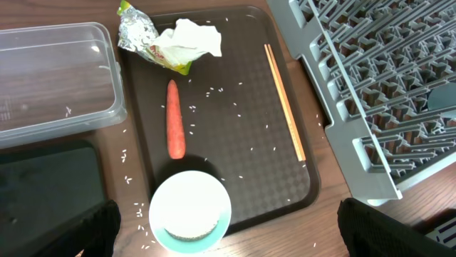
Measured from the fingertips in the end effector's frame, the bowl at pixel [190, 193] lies 2.4 inches to the left, 7.0 inches down and 8.3 inches forward.
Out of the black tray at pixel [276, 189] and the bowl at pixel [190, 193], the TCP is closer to the bowl.
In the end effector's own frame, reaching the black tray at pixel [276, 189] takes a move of 3.3 inches to the right, 8.3 inches down and 10.2 inches forward.
